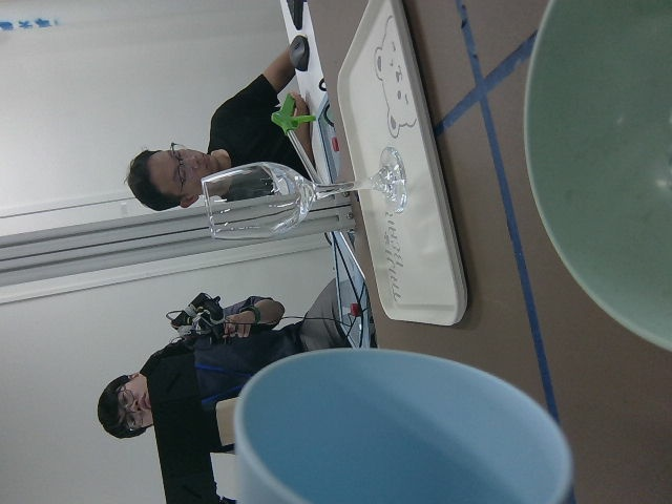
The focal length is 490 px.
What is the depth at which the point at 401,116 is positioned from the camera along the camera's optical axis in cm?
47.0

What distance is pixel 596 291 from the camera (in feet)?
0.59

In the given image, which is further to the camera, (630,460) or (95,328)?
(95,328)

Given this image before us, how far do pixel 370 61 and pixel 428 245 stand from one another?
214 millimetres

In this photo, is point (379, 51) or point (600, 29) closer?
point (600, 29)

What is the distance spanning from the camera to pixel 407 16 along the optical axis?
0.42 meters

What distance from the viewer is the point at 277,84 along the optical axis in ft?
5.45

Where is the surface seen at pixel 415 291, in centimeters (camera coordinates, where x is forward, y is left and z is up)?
(52.1, -8.4, -3.9)

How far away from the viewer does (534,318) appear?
320 mm

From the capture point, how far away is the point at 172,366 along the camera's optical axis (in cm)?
122.1

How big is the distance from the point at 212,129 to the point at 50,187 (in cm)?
120.0

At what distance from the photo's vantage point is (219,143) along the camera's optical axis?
5.459ft

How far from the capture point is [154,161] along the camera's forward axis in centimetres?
150.0

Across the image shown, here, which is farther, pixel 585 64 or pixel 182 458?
pixel 182 458

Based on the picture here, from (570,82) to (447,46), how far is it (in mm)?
196

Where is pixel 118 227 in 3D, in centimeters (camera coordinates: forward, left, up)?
(63.6, 28.4, 3.6)

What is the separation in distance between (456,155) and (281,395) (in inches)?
10.79
